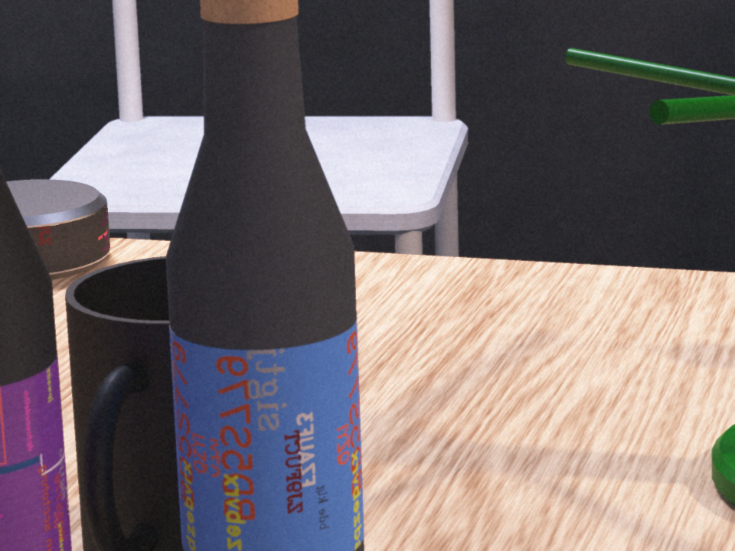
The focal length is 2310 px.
**Question:** In this picture, how far from the camera is the spot at 176,301 in cm? Reply in plain English.
**Answer:** The depth is 72.2 cm.

**Question:** How far is the spot at 240,305 from where the picture was taken in cm? Reply in plain English.
**Answer:** Its depth is about 70.7 cm.

**Question:** Which would the camera see as farther away: the spot at 718,200 or the spot at 325,301? Reply in plain English.
**Answer:** The spot at 718,200 is the farther one.

**Question:** Checking: how far is the spot at 151,549 from my camera right now in cm? Reply in plain English.
**Answer:** The camera is 79.5 cm from the spot at 151,549.

**Question:** In this picture, how far from the camera is the spot at 605,399 in cm? Reply in plain English.
**Answer:** 99.4 cm or so.

